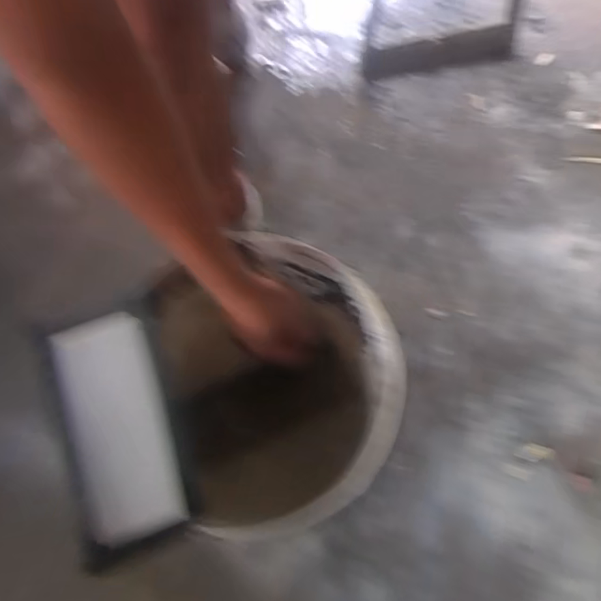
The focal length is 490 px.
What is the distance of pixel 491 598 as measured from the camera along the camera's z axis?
67.3 cm

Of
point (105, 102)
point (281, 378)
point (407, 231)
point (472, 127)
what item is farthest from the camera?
point (472, 127)

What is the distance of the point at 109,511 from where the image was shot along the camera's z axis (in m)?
0.41

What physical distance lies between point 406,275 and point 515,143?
0.42 metres

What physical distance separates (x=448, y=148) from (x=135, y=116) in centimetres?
84.4

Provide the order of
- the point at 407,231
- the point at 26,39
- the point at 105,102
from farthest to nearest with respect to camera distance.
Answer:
the point at 407,231 → the point at 105,102 → the point at 26,39

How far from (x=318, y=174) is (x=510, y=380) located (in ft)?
1.79

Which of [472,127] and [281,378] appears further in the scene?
[472,127]

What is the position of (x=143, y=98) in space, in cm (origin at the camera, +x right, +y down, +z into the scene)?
(-11.7, -15.0, 36.0)

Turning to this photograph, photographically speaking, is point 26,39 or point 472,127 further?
point 472,127

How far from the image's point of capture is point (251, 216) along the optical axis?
0.91m

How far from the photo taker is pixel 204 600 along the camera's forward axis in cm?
66.6

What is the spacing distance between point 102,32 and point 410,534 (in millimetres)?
719

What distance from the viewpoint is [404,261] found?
3.017 ft

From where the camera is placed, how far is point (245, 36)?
1207mm

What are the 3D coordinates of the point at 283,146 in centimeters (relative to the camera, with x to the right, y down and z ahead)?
(-3.7, -33.2, 104.8)

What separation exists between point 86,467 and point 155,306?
18.0 centimetres

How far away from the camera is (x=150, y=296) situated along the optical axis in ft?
1.74

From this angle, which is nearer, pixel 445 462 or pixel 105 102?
pixel 105 102

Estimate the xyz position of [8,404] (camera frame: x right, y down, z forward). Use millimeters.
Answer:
(-503, 179, 837)

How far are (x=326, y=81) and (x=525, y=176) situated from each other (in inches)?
19.80

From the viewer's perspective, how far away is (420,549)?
2.317 ft

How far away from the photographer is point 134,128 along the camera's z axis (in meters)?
0.36
